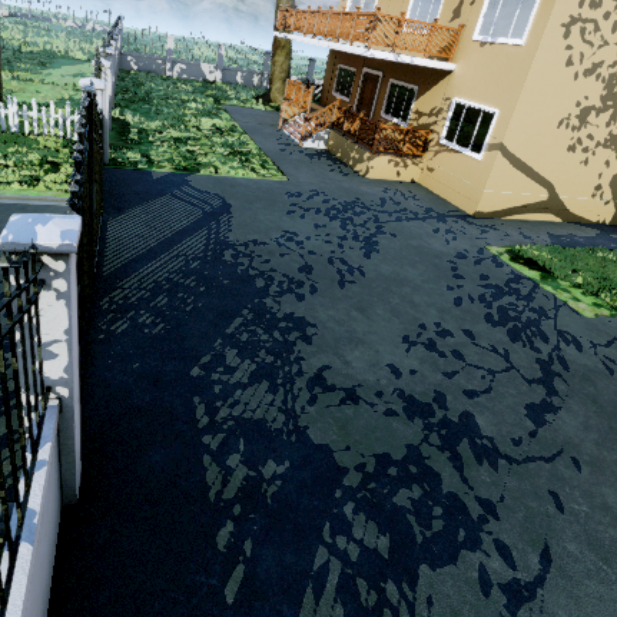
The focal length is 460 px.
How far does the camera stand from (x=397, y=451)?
535cm

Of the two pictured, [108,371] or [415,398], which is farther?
[415,398]

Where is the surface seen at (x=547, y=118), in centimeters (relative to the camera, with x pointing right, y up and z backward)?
(632, 512, -1229)

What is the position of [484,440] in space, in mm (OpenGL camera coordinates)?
(2015, -1486, -5814)

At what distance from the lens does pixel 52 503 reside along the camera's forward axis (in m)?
3.37

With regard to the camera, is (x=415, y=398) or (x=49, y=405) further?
(x=415, y=398)

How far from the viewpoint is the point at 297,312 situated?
7.23 meters

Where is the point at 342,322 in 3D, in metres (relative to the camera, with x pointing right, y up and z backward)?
(0.50, -0.18, -7.27)

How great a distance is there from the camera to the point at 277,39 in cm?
2283

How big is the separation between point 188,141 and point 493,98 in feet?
30.9

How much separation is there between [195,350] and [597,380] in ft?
19.5

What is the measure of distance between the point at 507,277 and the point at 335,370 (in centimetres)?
561

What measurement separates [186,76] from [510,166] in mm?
22835

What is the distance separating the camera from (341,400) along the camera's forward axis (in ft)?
19.1

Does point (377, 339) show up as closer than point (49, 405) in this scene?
No

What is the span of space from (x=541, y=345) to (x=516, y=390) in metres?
1.59

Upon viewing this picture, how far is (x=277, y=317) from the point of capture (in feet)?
23.0

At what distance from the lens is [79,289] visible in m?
4.75

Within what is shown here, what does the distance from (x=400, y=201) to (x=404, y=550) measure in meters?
10.5

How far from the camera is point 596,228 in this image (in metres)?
14.7

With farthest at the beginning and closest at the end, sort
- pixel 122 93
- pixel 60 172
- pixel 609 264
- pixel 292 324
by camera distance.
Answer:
1. pixel 122 93
2. pixel 609 264
3. pixel 60 172
4. pixel 292 324

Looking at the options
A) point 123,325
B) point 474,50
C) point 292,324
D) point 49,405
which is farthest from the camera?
point 474,50

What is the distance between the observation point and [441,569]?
14.3 feet
